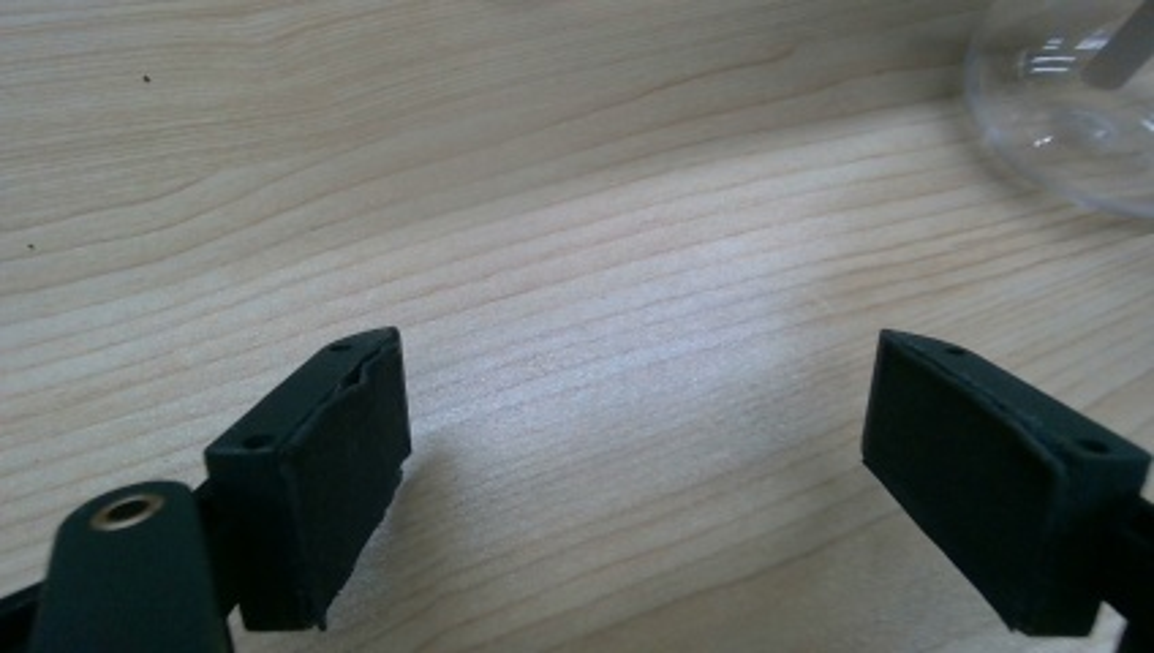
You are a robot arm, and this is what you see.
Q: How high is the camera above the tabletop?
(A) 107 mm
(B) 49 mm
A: (A)
